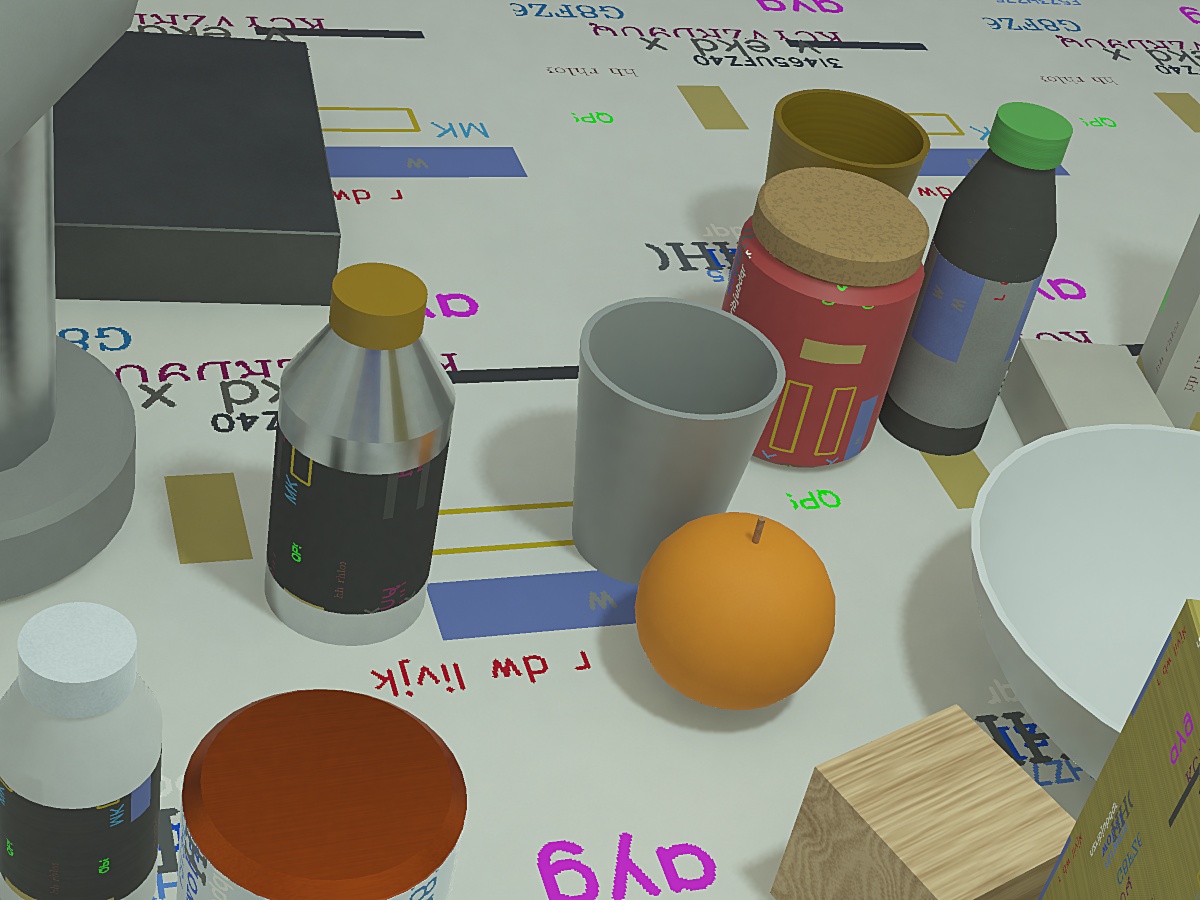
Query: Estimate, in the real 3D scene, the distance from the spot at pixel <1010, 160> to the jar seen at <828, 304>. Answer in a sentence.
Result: Going straight from the spot at pixel <1010, 160> to the jar seen at <828, 304> covers 0.091 metres.
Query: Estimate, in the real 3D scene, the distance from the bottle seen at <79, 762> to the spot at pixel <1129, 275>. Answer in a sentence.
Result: Going straight from the bottle seen at <79, 762> to the spot at pixel <1129, 275> covers 0.634 metres.
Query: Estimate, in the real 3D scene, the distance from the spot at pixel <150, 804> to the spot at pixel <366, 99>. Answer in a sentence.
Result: Going straight from the spot at pixel <150, 804> to the spot at pixel <366, 99> covers 0.518 metres.
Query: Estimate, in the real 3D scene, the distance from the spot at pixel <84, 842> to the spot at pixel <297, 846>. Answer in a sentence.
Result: Going straight from the spot at pixel <84, 842> to the spot at pixel <297, 846> covers 0.113 metres.
